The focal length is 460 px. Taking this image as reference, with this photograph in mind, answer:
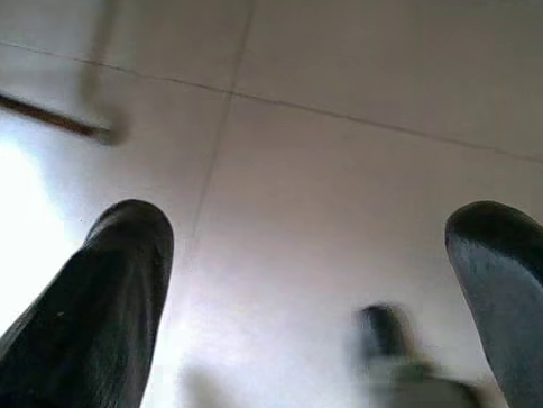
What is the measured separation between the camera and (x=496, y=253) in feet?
0.26

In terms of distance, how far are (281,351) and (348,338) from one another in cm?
9.7

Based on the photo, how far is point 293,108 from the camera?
26.83 inches

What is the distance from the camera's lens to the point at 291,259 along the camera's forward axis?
2.157 feet

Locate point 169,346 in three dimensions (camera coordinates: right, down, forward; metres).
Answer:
(-0.148, 0.208, 0.670)

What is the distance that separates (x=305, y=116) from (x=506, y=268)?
0.62 meters

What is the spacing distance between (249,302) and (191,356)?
0.12 metres

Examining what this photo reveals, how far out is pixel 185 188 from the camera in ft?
2.25

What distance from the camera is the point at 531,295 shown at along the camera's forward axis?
2.78 inches

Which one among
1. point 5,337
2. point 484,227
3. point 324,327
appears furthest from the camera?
point 324,327

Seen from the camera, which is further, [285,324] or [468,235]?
[285,324]

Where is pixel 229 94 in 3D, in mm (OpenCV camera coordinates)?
(-63, -165, 696)

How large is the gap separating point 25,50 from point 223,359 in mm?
624

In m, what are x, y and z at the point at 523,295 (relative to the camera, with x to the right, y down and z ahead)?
(0.041, 0.015, 0.073)

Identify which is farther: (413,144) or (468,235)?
(413,144)

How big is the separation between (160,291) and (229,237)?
0.58 meters

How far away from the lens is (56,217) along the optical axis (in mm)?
722

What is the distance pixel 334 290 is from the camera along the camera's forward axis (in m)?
0.65

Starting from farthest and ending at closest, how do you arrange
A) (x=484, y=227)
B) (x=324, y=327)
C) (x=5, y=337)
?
(x=324, y=327) → (x=484, y=227) → (x=5, y=337)

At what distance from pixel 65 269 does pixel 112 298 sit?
0.01m

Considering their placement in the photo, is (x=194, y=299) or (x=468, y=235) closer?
(x=468, y=235)

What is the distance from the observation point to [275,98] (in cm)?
68.7

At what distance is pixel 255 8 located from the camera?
717 millimetres
